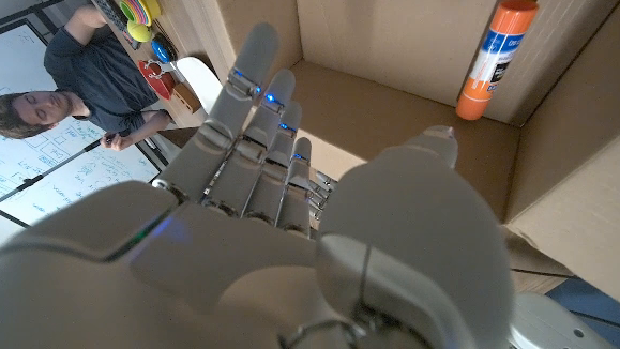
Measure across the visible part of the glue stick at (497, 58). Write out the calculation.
Actual size ≈ 2.9 cm
Edges: (480, 49), (509, 65)
Size in the image = √((509 - 480)² + (65 - 49)²) = 33 px
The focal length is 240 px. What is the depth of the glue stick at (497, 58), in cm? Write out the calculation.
Distance from the camera = focal length · actual size / size in the image = 240 · 2.9 / 33 = 21.1 cm
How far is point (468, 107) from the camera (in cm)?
25.9
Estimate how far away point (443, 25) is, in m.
0.246
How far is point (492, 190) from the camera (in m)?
0.229
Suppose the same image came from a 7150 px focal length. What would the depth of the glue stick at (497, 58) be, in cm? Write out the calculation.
Distance from the camera = focal length · actual size / size in the image = 7150 · 2.9 / 33 = 628.3 cm
